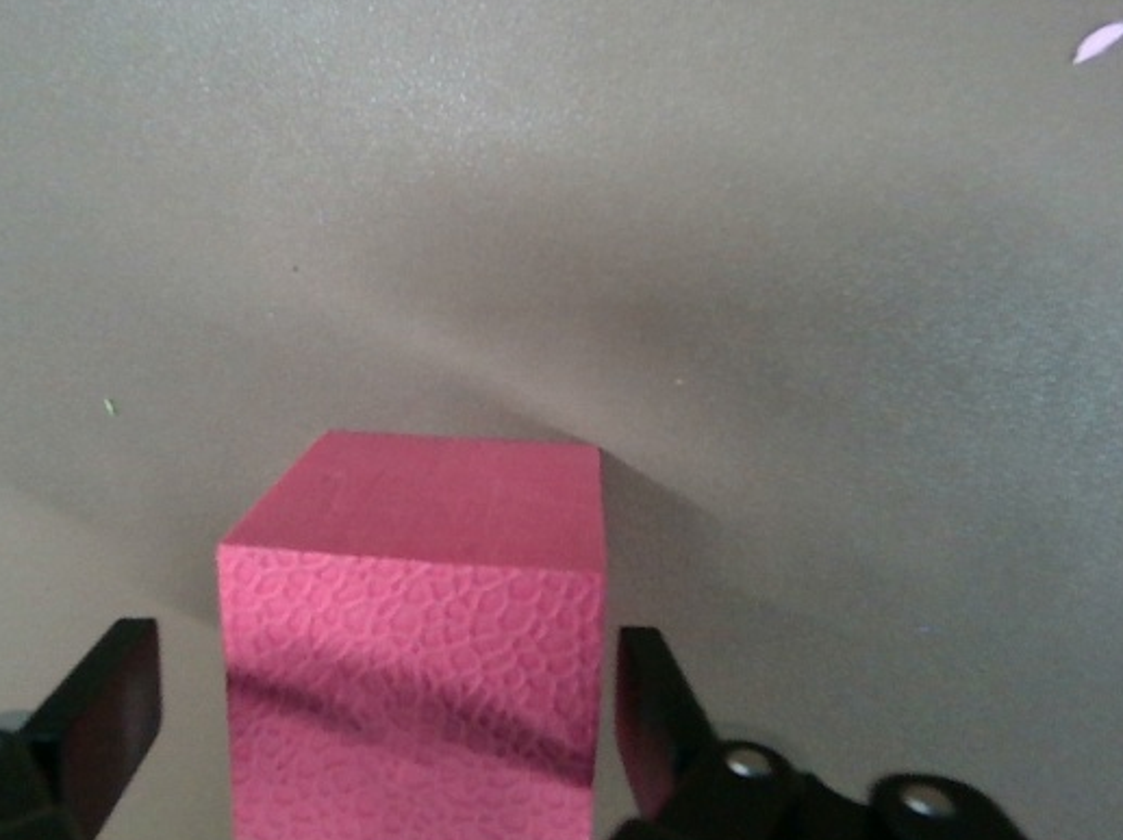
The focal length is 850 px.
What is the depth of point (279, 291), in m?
0.18
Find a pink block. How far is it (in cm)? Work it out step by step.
Position in the image: (413, 584)
Opposite edges: (224, 650), (600, 650)
Apparent size = 600 - 224 = 376 px
Real size ≈ 5.9 cm
Distance = focal length × real size / apparent size = 850 × 5.9 / 376 = 13.3 cm
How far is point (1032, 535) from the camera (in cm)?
16.5
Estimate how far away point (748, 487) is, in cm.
17.3
